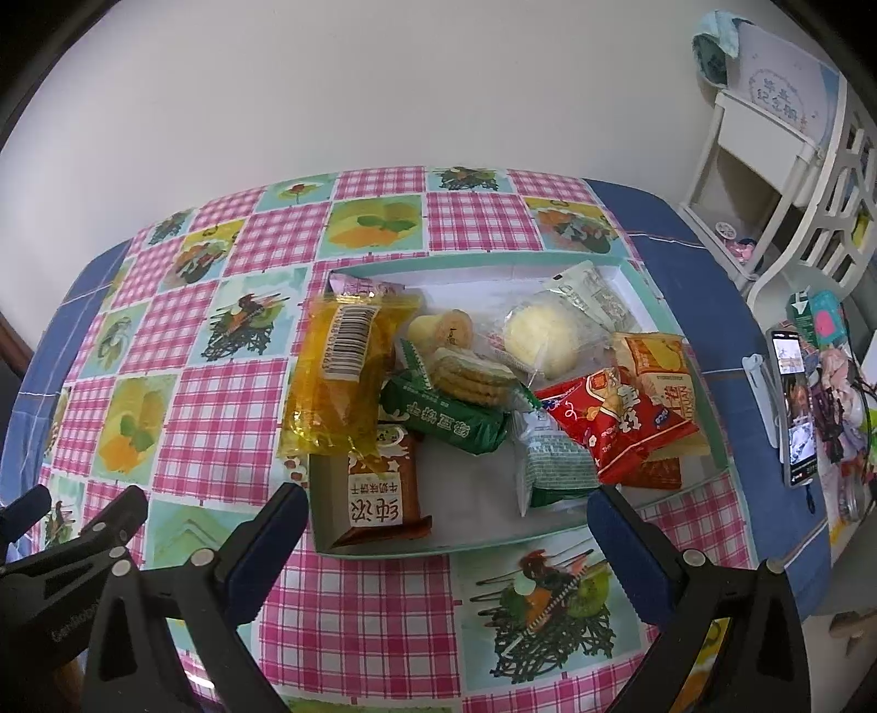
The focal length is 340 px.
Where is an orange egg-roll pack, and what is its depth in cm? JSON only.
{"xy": [345, 360], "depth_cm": 16.4}
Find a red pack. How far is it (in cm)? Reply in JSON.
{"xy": [601, 409], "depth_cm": 16.1}
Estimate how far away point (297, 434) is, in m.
0.166
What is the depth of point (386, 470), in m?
0.185
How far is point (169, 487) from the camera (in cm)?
19.3
